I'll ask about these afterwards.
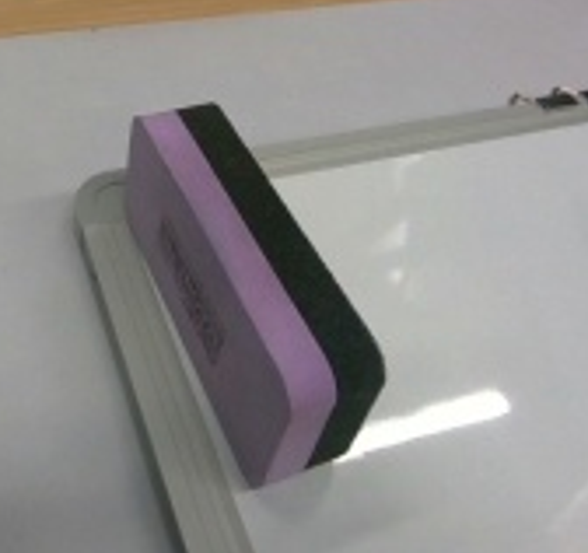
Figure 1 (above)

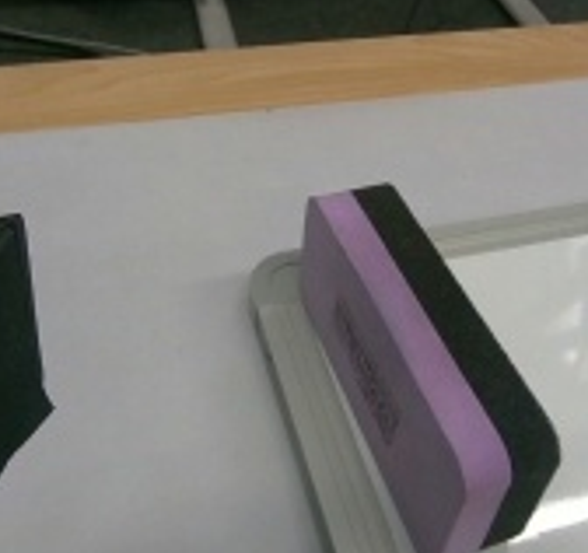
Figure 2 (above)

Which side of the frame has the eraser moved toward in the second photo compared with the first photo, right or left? Right
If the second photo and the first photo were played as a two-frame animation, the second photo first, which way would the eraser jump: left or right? Left
